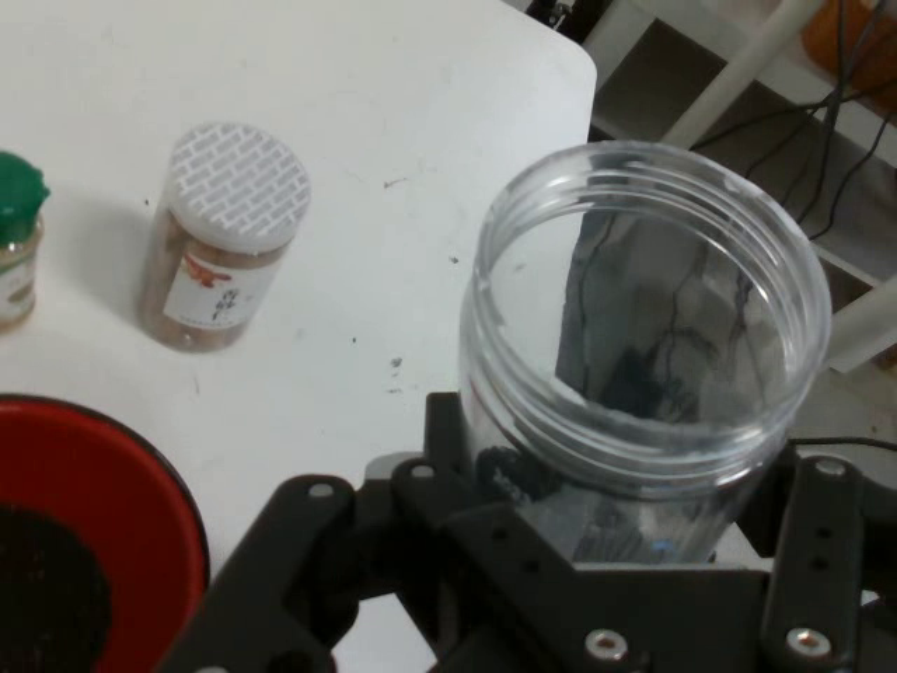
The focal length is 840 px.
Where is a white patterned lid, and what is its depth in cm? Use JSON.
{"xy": [238, 185], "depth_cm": 38.7}
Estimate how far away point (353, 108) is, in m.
0.605
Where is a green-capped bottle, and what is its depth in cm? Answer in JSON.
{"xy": [23, 189], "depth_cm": 35.7}
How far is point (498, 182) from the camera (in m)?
0.631
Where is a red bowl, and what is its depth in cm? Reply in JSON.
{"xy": [73, 466], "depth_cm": 37.6}
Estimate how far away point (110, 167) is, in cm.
49.8
